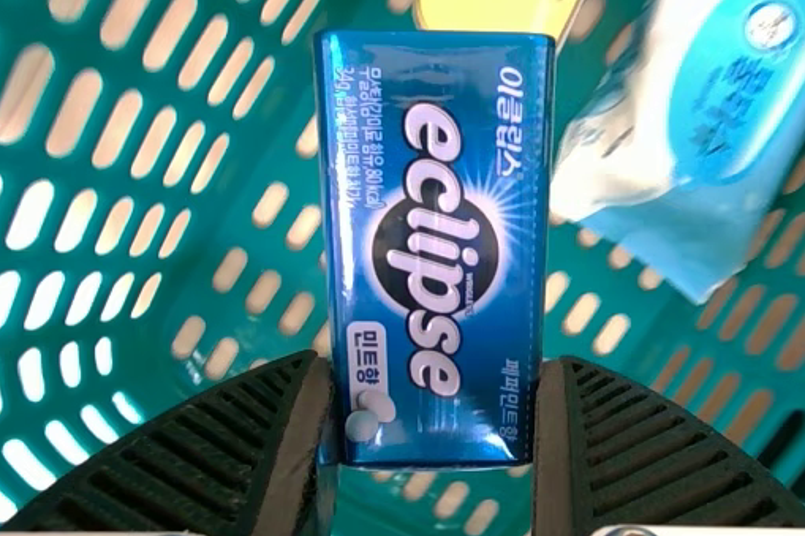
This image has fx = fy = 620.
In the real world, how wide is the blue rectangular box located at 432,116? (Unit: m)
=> 0.038
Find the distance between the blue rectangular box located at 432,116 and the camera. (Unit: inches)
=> 4.1
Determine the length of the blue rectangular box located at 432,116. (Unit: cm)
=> 7.8
